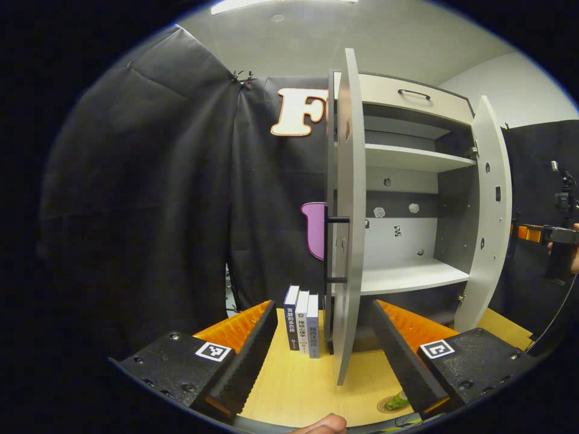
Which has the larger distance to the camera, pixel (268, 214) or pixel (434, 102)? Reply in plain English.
Pixel (268, 214), I'd say.
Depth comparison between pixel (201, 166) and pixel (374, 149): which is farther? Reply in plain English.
Pixel (201, 166) is deeper.
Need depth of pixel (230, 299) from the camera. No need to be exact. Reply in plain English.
It's about 80 cm away.
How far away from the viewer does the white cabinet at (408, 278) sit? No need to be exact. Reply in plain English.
51 cm from the camera.
